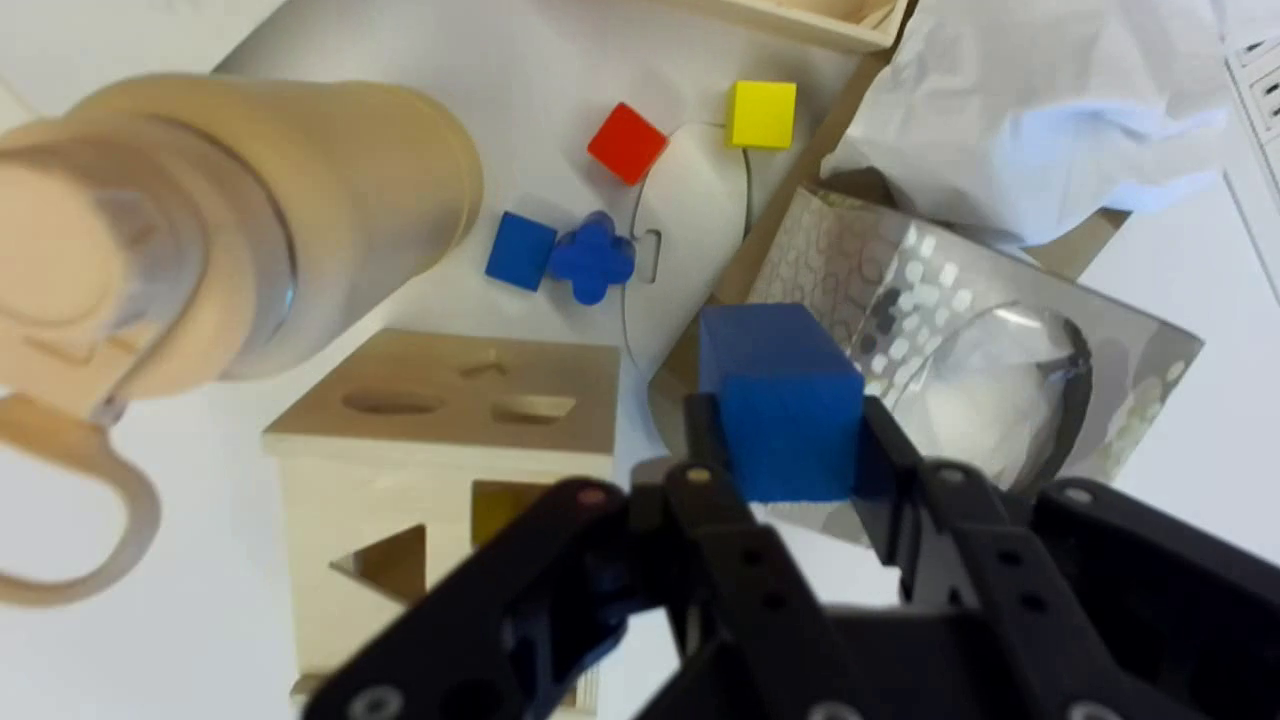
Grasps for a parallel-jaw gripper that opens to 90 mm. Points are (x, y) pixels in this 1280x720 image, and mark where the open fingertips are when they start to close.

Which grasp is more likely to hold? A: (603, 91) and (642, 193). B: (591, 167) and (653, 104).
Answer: B

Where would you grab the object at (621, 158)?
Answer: [[585, 109], [666, 173]]

